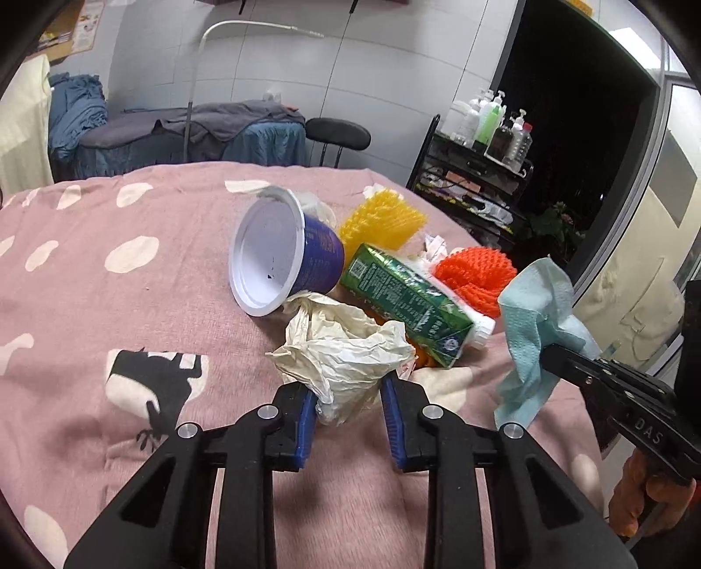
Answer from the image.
deeper of point 485,379 and point 533,230:
point 533,230
measured distance point 533,230 to point 528,302:
212.5 cm
distance from point 320,339 to point 235,370:
7.8 cm
camera-to-point 463,158 distance:
71.0 cm
point 235,370 range from camera:
14.6 cm
